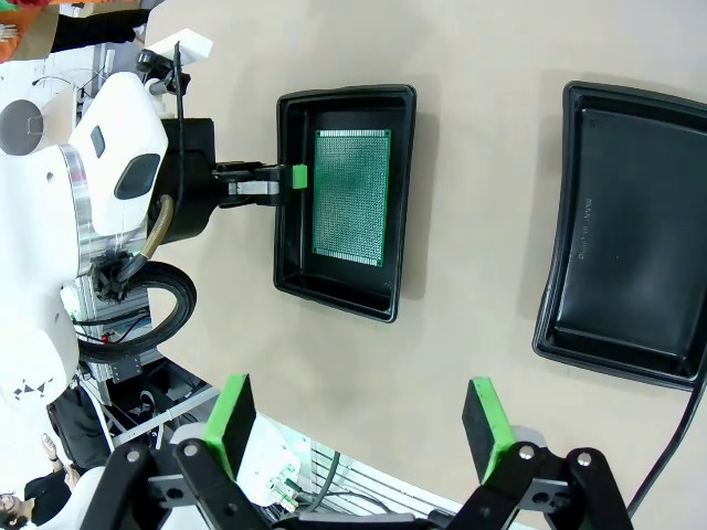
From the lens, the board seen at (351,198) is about thirty-five centimetres away.
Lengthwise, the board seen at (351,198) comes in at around twelve centimetres.
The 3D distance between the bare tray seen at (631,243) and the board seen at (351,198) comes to twenty-four centimetres.
